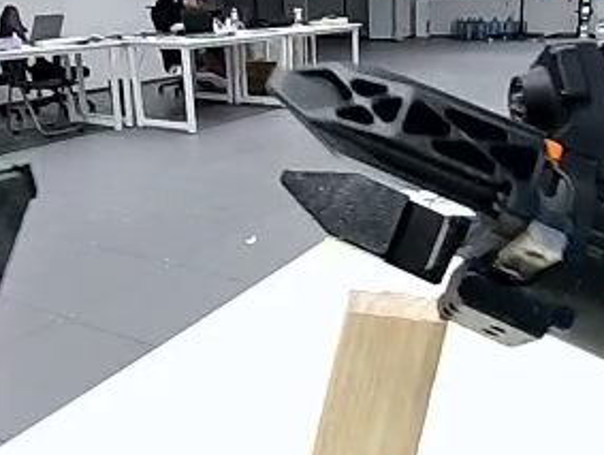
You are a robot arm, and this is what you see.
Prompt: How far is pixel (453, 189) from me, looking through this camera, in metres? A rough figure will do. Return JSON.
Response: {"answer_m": 0.17}

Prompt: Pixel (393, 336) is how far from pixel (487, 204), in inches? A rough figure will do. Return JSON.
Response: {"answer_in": 3}

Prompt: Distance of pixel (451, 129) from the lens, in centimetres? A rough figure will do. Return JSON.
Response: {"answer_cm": 16}

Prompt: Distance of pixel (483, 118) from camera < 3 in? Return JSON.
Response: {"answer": false}

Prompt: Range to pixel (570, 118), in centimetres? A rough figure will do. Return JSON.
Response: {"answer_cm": 18}

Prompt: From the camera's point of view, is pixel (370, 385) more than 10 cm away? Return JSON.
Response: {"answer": true}

